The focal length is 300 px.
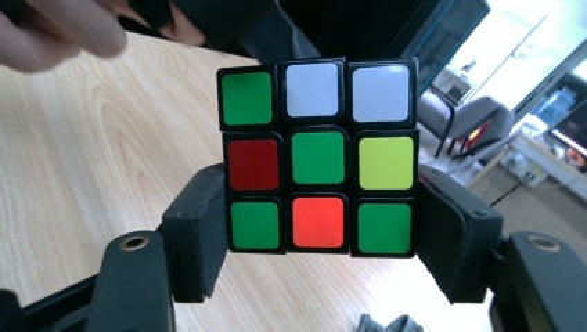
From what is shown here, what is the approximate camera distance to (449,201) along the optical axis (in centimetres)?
7.5

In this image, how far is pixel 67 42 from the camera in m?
0.136

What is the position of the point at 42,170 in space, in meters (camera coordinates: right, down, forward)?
(-0.163, 0.003, 0.194)

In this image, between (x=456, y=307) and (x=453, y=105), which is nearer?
(x=456, y=307)

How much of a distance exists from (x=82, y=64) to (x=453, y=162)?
11.717 ft

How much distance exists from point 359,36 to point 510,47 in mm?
3385

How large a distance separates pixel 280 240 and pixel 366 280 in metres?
0.203

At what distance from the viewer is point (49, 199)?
181mm

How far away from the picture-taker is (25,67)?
0.129 m

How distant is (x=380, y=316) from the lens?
241 mm

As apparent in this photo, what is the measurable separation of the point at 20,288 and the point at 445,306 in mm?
325

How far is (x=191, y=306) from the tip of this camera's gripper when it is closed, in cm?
12.0

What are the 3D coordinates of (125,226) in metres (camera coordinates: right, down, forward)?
(-0.108, 0.039, 0.193)

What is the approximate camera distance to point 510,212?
1.360m

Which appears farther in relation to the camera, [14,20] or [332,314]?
[332,314]

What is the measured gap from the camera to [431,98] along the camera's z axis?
310.7 cm

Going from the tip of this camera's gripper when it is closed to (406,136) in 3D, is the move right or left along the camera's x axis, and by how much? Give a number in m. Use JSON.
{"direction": "right", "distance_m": 0.022}

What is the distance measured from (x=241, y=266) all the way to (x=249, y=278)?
0.011m

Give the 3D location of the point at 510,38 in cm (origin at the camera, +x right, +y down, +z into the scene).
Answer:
(265.7, -156.2, 364.6)

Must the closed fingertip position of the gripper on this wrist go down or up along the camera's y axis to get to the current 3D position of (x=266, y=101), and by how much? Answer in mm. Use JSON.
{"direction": "up", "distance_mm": 25}

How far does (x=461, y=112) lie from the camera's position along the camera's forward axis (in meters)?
3.141

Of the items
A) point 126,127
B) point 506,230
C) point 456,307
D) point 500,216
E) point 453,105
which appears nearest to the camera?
point 500,216

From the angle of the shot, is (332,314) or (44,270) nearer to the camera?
(44,270)

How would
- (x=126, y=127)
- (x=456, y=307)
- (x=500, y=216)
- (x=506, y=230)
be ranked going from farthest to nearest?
(x=506, y=230)
(x=456, y=307)
(x=126, y=127)
(x=500, y=216)

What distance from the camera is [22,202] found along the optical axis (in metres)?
0.173

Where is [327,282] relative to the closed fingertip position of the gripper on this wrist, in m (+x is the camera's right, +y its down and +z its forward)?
(0.019, 0.087, 0.128)

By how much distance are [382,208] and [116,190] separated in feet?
0.636
